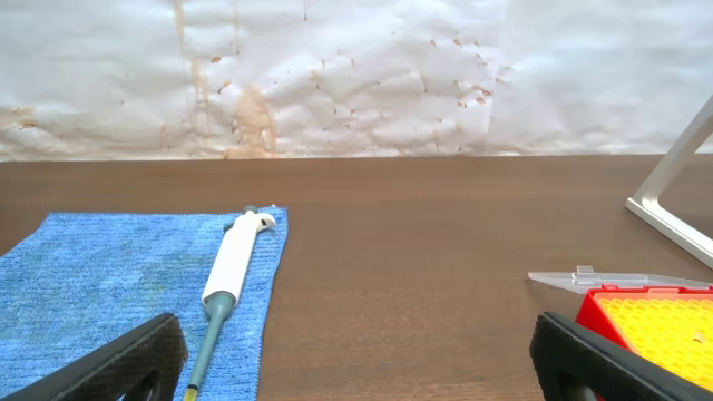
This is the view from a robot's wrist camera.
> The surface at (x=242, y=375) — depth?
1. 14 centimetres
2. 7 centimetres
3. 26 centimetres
3
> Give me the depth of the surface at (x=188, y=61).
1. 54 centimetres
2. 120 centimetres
1
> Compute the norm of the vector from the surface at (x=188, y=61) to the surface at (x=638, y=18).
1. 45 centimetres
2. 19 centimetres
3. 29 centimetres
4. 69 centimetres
4
